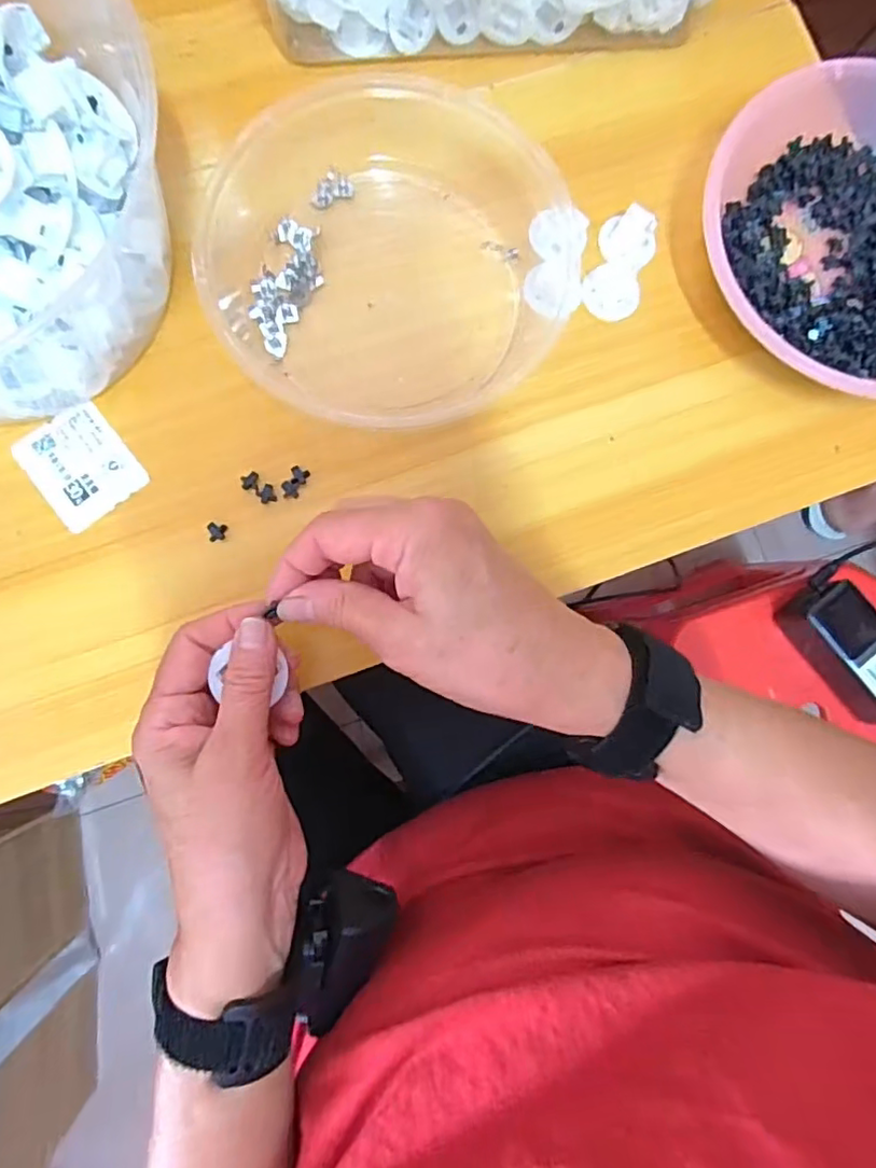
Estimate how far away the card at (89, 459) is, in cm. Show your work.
Opposite edges: (47, 423), (112, 511)
Physical size ≈ 5.9 cm
Size in pixels = √((112 - 47)² + (511 - 423)²) = 109 px
Focal length ≈ 620 px
Distance = focal length × physical size / size in pixels = 620 × 5.9 / 109 = 33.6 cm
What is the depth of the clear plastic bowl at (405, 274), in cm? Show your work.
Opposite edges: (201, 206), (571, 206)
Physical size ≈ 19.8 cm
Size in pixels = 571 - 201 = 370 px
Distance = focal length × physical size / size in pixels = 620 × 19.8 / 370 = 33.2 cm
